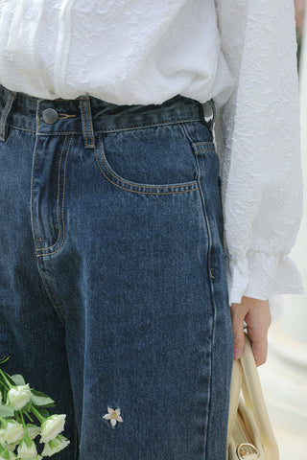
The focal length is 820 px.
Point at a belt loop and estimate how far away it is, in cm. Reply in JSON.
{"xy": [86, 122], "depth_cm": 88.7}
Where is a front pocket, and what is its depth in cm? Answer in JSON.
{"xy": [148, 160], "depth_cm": 88.6}
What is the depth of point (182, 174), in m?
0.891
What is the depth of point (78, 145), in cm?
89.1
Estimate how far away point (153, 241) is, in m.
0.877
